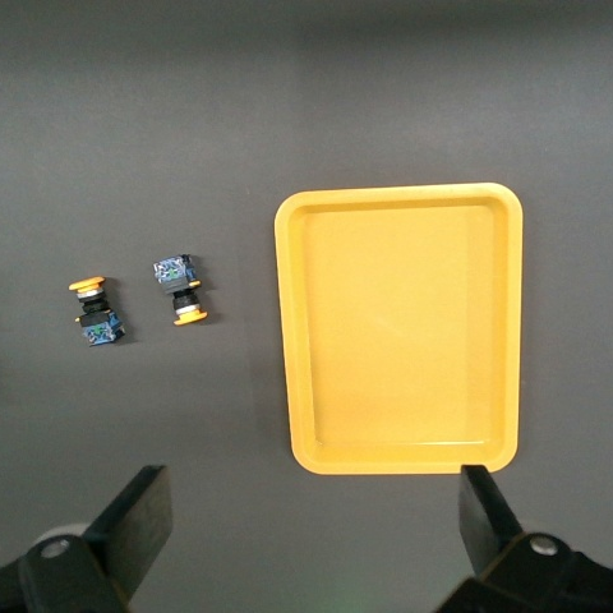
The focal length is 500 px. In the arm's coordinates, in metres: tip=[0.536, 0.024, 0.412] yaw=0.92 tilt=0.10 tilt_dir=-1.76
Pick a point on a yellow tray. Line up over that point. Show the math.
Yellow tray: pixel (400, 332)
Going straight down, the gripper lands at: (358, 301)
Error right in the picture: about 0.049 m
Error up in the picture: about -0.038 m
Picture right, in the arm's axes = (cos(yaw), sin(yaw)) = (cos(0.92), sin(0.92)) = (0.606, 0.796)
Picture up, in the arm's axes = (-sin(yaw), cos(yaw)) = (-0.796, 0.606)
Move = error right * picture right + error up * picture up = 0.049 * (0.606, 0.796) + (-0.038) * (-0.796, 0.606) = (0.060, 0.016) m
New position = tip + move = (0.536, 0.024) + (0.060, 0.016) = (0.596, 0.040) m
Distance to move = sqrt(0.060^2 + 0.016^2) = 0.062 m
Lined up already (within 0.02 m)? 0.062 >= 0.02, so no
